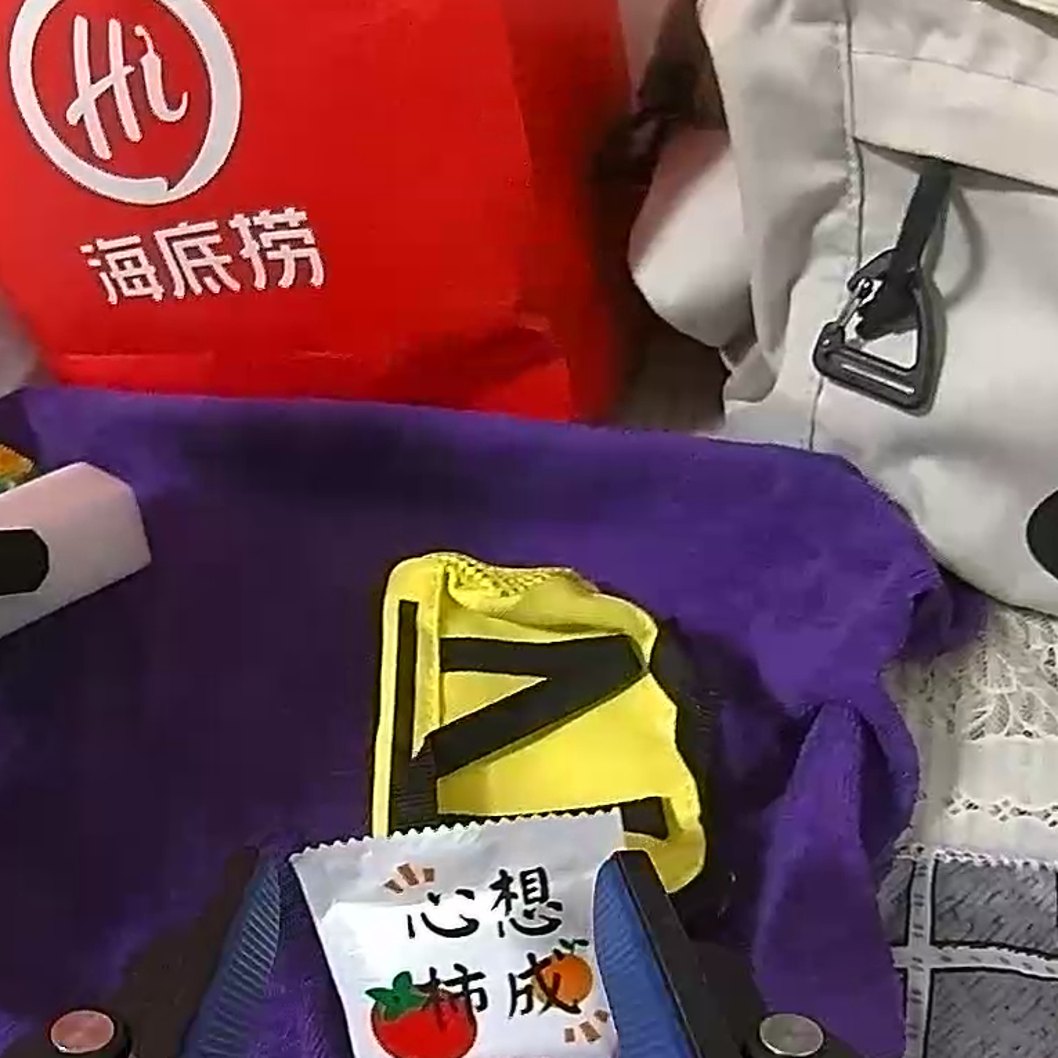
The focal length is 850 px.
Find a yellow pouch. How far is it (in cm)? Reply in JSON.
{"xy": [530, 694], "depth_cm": 20.7}
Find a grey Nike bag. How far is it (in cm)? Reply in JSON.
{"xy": [1053, 264], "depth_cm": 14.1}
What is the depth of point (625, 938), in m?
0.10
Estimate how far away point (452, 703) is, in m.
0.20
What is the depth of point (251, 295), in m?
0.25
